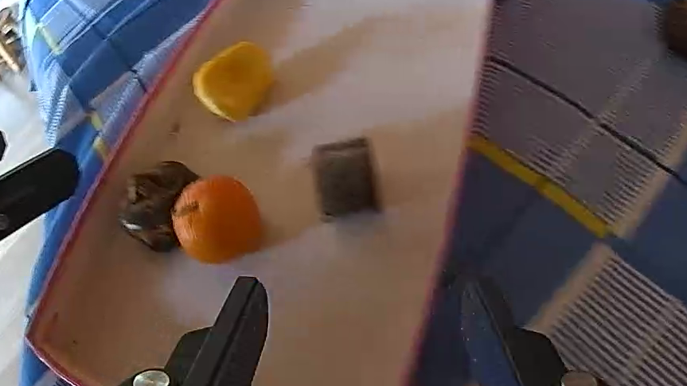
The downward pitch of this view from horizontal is 55°.
